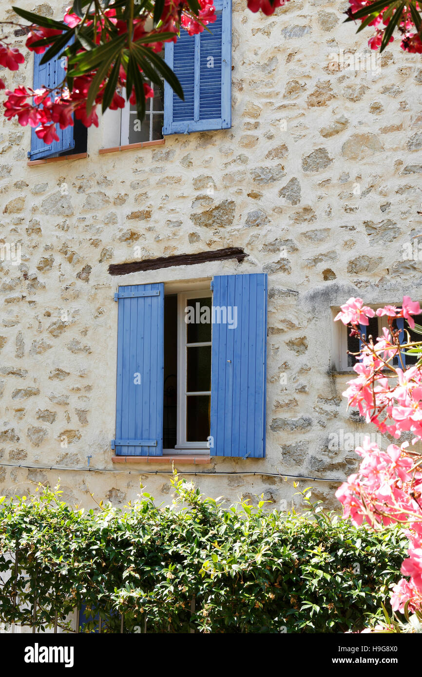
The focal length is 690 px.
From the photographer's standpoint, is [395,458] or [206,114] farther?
[206,114]

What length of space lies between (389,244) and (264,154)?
1.30 m

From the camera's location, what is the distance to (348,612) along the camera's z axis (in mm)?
3150

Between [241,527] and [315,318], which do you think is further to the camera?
[315,318]

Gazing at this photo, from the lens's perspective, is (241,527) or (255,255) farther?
(255,255)

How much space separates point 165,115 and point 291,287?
1.90 metres

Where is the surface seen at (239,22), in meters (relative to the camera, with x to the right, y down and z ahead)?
(0.24, -2.66, 5.80)

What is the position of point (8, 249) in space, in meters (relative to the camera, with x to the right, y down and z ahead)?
(-1.90, -0.84, 6.49)

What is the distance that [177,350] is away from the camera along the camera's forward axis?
612 centimetres

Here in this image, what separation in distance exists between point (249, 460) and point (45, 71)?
4073mm

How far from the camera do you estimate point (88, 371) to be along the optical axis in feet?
19.6

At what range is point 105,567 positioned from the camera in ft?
11.5

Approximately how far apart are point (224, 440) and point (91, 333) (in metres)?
1.57

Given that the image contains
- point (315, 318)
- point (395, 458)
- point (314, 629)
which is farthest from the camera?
point (315, 318)

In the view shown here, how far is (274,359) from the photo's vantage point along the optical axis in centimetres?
535

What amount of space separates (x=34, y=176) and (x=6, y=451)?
8.38 feet

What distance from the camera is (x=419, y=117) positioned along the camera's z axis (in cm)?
518

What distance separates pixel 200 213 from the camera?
5.77 m

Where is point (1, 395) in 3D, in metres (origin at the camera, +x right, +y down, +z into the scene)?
(-1.91, 0.52, 6.29)

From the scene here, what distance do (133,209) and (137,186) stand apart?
0.20 m

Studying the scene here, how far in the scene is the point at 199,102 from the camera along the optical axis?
578 centimetres

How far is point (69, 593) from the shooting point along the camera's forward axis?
139 inches

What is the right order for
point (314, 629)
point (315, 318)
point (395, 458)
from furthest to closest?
point (315, 318) > point (314, 629) > point (395, 458)
